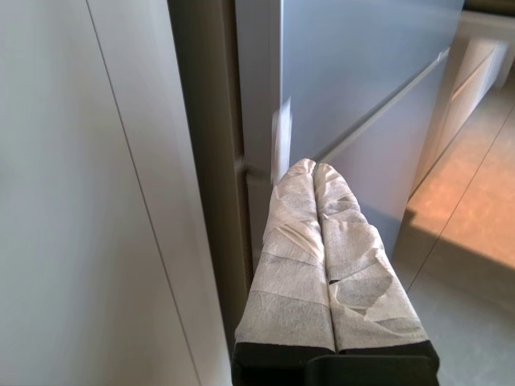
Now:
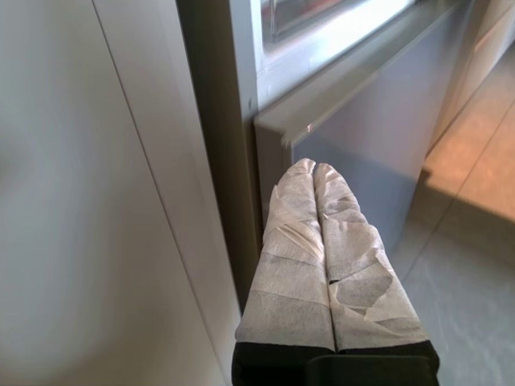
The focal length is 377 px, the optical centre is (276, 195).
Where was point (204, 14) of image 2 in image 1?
[204, 84]
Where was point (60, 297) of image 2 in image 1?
[58, 344]
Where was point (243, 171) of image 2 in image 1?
[235, 220]
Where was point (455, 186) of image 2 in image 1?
[438, 226]
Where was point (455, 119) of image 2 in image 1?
[437, 161]
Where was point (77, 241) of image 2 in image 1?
[78, 290]
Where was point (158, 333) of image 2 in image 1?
[147, 378]
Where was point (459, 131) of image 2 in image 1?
[441, 173]
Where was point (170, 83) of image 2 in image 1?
[171, 145]
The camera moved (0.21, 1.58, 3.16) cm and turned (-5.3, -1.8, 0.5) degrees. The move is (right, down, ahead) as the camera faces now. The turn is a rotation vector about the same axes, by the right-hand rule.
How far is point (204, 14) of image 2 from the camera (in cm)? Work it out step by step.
In image 1: (204, 84)
Lens distortion: small
Corrected for the turn = (204, 84) rotated by (5.3, 1.8, -0.5) degrees = (213, 46)
Shift in y = 46 - 14 = 32 px
Pixels from centre = 46 - 195 = -149 px
Depth = (focal length * move down - pixels from centre * move ahead) / shift = (377 * 1.58 - (-149) * 3.16) / 32 = (595.66 - (-470.84)) / 32 = 1066.5 / 32 = 33.3 cm
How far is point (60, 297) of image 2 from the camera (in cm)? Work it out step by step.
In image 1: (58, 344)
Lens distortion: small
Corrected for the turn = (58, 344) rotated by (5.3, 1.8, -0.5) degrees = (81, 305)
Shift in x = 81 - 60 = 21 px
Pixels from centre = 81 - 276 = -195 px
Depth = (focal length * move right - pixels from centre * move ahead) / shift = (377 * 0.21 - (-195) * 3.16) / 21 = (79.17 - (-616.2)) / 21 = 695.37 / 21 = 33.1 cm
